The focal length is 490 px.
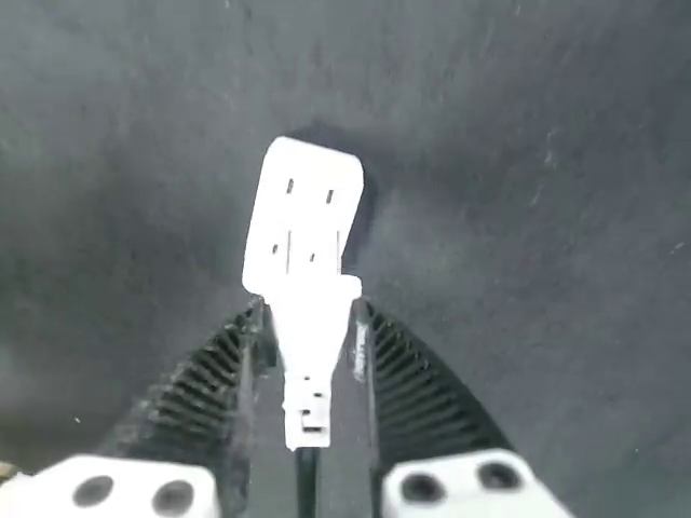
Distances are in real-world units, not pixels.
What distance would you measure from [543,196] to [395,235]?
0.050 m

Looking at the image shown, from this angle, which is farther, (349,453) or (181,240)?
(349,453)

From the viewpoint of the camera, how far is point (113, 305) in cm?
19.2

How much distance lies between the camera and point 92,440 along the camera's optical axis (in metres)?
0.235

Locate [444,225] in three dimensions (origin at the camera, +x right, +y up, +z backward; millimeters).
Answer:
(36, 9, -168)

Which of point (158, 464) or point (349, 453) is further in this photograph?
point (349, 453)

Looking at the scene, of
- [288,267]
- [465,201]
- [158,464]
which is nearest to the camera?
[158,464]

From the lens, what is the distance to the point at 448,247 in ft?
0.567

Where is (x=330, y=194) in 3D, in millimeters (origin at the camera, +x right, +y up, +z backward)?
(-2, 17, -148)

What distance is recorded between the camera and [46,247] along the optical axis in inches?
7.06

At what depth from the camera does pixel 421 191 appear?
0.162 m

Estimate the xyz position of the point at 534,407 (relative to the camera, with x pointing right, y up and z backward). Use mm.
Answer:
(84, -66, -211)

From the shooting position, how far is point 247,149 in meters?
0.157

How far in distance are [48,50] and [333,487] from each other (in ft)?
0.720

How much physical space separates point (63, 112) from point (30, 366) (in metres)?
0.118

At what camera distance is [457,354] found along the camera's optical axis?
198 millimetres

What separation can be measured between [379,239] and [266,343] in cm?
6.8

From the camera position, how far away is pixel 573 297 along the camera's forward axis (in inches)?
7.13

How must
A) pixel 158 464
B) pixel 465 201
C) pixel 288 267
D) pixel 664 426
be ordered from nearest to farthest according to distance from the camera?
pixel 158 464 < pixel 288 267 < pixel 465 201 < pixel 664 426

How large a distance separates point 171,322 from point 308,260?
0.273 feet

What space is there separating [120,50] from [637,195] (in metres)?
0.167

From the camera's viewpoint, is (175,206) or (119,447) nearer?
(119,447)

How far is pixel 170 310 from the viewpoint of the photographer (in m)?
0.192
